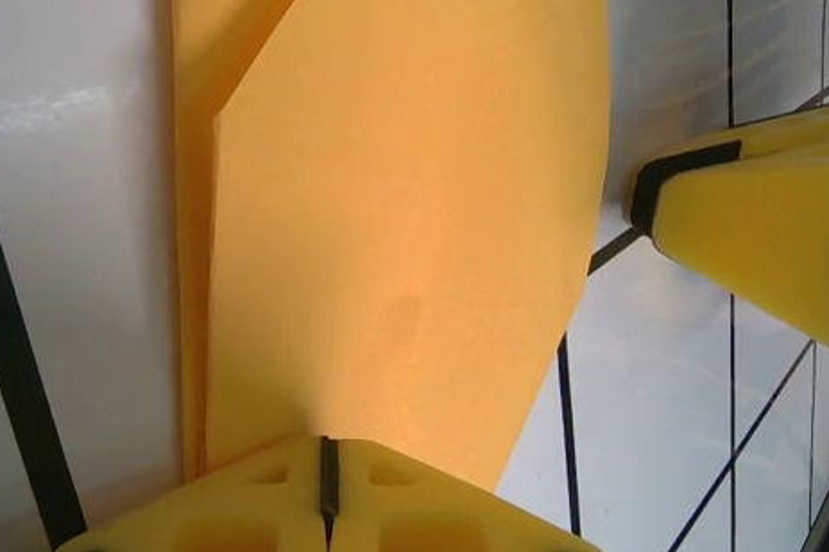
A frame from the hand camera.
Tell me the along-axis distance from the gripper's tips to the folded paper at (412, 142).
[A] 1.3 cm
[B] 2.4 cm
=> B
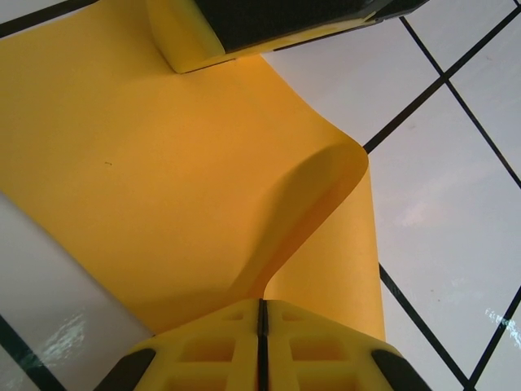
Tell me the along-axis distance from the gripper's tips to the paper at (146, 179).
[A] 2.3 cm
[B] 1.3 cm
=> A
